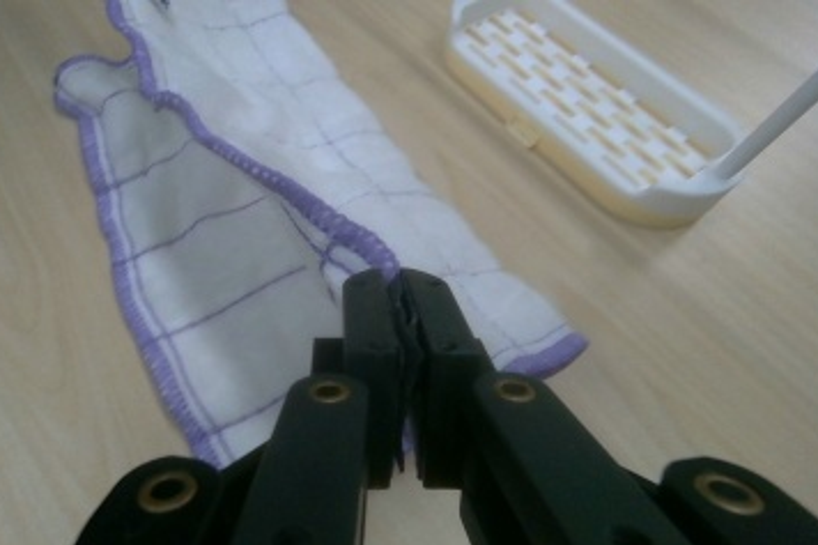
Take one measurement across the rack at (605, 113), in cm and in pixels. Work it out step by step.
Actual size ≈ 13.7 cm
Edges: (460, 81), (763, 147)
Apparent size = √((763 - 460)² + (147 - 81)²) = 310 px
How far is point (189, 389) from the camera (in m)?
0.187
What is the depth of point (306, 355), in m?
0.187
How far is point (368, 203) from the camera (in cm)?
22.3
